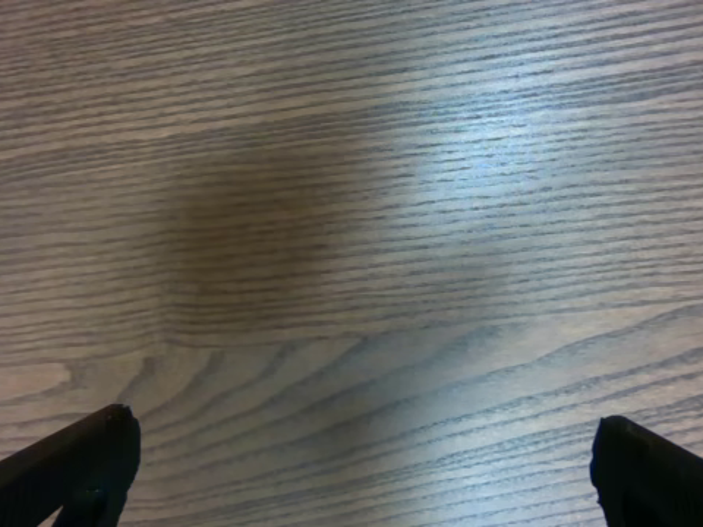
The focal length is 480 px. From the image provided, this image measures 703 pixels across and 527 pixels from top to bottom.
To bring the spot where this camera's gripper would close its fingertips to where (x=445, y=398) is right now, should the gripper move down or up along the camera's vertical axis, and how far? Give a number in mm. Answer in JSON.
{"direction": "down", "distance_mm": 24}

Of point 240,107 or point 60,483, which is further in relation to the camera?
point 240,107

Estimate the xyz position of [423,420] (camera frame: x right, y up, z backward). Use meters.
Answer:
(0.031, -0.068, -0.204)

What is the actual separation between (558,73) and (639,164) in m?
0.046

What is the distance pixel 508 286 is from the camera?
0.189m

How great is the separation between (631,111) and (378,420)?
159 mm

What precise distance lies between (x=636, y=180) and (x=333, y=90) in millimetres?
121

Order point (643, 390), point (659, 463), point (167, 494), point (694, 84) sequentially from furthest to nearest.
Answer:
1. point (167, 494)
2. point (643, 390)
3. point (694, 84)
4. point (659, 463)

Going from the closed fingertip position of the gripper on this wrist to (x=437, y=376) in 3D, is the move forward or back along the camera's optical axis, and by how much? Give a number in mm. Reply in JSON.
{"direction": "forward", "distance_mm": 104}

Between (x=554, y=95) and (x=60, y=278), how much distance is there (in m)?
0.212

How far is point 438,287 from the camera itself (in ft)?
0.629

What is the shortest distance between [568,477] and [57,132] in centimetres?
25.8

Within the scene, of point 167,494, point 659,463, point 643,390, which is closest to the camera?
point 659,463

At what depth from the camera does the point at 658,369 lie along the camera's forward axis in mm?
191

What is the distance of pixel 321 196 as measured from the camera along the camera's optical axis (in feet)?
0.617

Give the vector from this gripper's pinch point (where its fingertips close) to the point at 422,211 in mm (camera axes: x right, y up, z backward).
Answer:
(25, 54, -91)

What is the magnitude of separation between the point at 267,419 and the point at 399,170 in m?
0.121

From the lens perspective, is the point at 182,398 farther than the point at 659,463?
Yes

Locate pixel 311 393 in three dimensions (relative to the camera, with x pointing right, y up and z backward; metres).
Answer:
(-0.017, -0.056, -0.206)

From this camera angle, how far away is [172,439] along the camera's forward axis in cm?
21.5

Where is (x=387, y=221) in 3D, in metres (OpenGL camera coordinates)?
(0.014, 0.016, -0.188)

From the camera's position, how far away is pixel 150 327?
0.673ft

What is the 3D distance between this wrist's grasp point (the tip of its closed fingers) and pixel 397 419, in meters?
0.116

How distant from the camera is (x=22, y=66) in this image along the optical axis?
18.7cm

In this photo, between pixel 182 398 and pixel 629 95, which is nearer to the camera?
pixel 629 95

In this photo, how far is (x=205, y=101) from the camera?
0.184 metres

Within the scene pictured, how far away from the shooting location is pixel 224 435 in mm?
213
